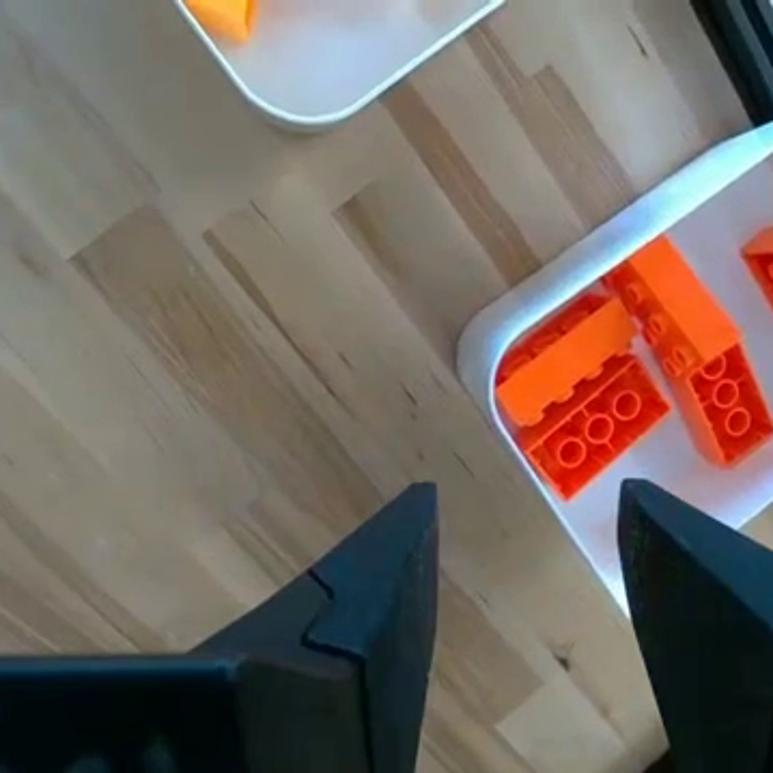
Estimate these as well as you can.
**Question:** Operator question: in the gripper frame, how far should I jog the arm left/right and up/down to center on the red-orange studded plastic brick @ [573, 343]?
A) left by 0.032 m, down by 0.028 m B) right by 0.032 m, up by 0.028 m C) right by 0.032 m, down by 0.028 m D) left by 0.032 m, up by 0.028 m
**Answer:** C)

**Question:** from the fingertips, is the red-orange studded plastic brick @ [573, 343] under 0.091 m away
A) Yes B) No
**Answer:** B)

